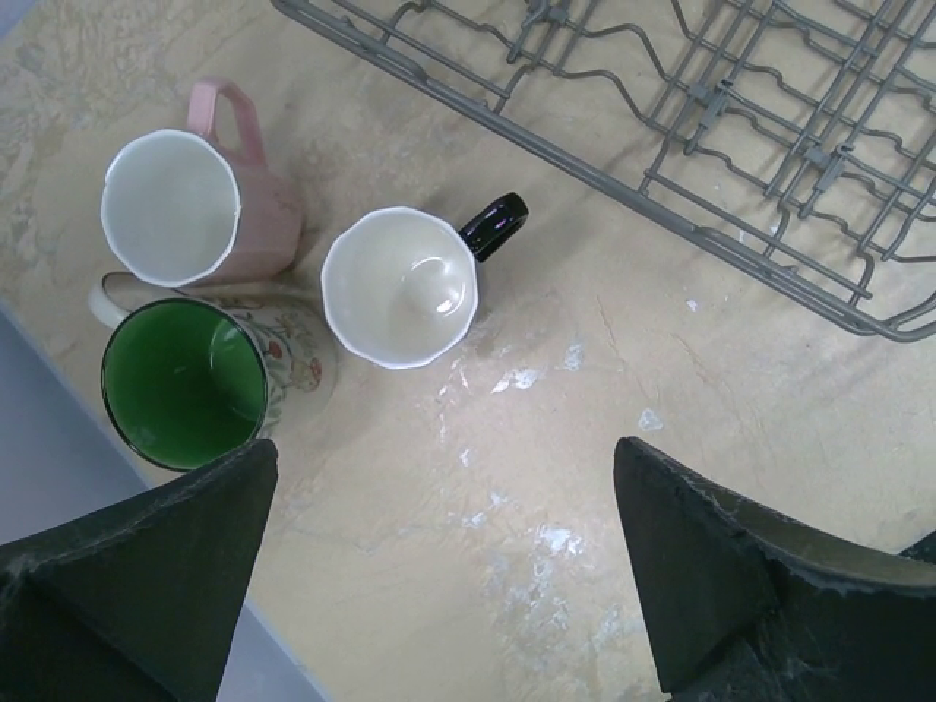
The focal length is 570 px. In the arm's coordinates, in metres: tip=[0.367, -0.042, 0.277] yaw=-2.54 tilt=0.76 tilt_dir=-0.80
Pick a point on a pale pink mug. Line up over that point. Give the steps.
Pale pink mug: at (196, 212)
Going straight down, the gripper lands at: (515, 360)
Gap right in the image ≈ -0.187 m
Gap up in the image ≈ 0.093 m
Image right, in the arm's axes = (cos(yaw), sin(yaw)) = (cos(-2.54), sin(-2.54)) = (-0.824, -0.566)
Image up, in the arm's axes = (-sin(yaw), cos(yaw)) = (0.566, -0.824)
Move = gap right * image right + gap up * image up = -0.187 * (-0.824, -0.566) + 0.093 * (0.566, -0.824) = (0.207, 0.029) m
Target = tip + move = (0.367, -0.042) + (0.207, 0.029) = (0.574, -0.013) m
Distance to move = sqrt(0.207^2 + 0.029^2) = 0.209 m
Lined up before moving (within 0.02 m)? 0.209 >= 0.02, so no
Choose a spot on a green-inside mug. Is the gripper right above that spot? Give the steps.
Green-inside mug: at (202, 373)
Going straight down, the gripper lands at: (515, 360)
Gap right in the image ≈ -0.227 m
Gap up in the image ≈ -0.012 m
Image right, in the arm's axes = (cos(yaw), sin(yaw)) = (cos(-2.54), sin(-2.54)) = (-0.824, -0.566)
Image up, in the arm's axes = (-sin(yaw), cos(yaw)) = (0.566, -0.824)
Move = gap right * image right + gap up * image up = -0.227 * (-0.824, -0.566) + (-0.012) * (0.566, -0.824) = (0.180, 0.138) m
Target = tip + move = (0.367, -0.042) + (0.180, 0.138) = (0.547, 0.096) m
Distance to move = sqrt(0.180^2 + 0.138^2) = 0.227 m
Lined up (within 0.02 m)? 0.227 >= 0.02, so no
